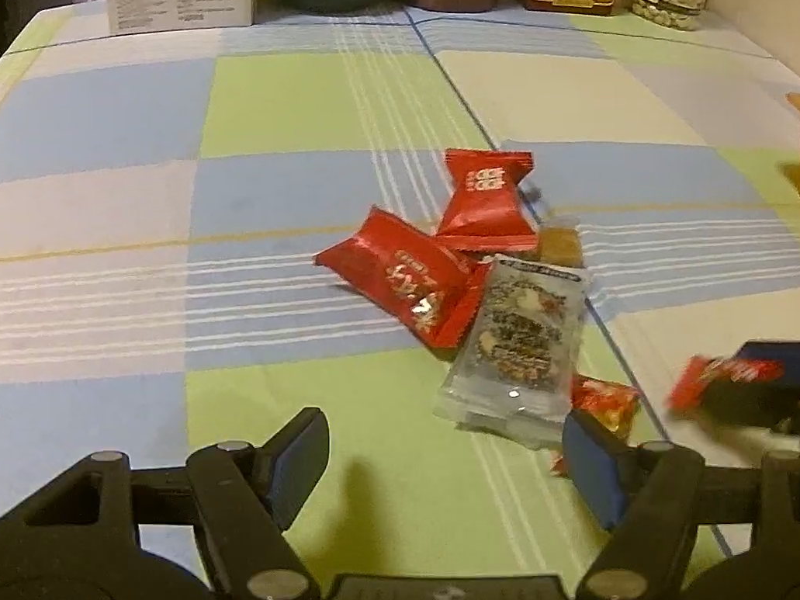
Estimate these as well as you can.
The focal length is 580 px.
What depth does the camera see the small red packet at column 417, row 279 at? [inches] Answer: 8.8 in.
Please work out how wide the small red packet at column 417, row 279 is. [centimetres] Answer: Around 3.4 cm across.
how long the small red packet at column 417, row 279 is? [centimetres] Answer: That's around 5.9 cm.
